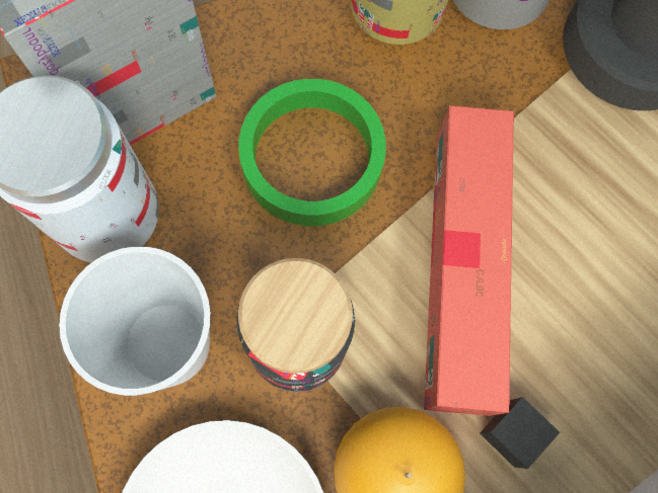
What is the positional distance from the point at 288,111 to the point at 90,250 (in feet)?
0.532

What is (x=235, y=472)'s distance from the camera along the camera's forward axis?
16.91 inches

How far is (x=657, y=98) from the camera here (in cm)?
48.1

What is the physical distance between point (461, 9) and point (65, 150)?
299 mm

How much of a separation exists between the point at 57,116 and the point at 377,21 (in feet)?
0.753

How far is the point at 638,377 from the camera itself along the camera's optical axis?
17.87 inches

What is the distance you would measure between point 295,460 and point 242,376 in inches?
2.59

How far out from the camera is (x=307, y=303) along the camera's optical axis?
1.154 ft

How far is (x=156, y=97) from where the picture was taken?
45.4 centimetres

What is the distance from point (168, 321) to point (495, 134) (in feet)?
0.756

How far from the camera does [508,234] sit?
42.7 centimetres

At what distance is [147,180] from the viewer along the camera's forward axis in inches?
17.32

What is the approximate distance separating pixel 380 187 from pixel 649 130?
0.186 metres

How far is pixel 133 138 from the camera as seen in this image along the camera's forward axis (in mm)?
480

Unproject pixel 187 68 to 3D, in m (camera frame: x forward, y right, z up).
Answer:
(0.445, -0.087, 0.109)

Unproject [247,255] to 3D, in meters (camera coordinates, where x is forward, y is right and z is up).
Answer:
(0.469, -0.052, -0.006)

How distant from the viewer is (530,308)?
1.520 ft

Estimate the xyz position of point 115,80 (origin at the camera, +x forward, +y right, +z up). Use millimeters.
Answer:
(412, -122, 95)
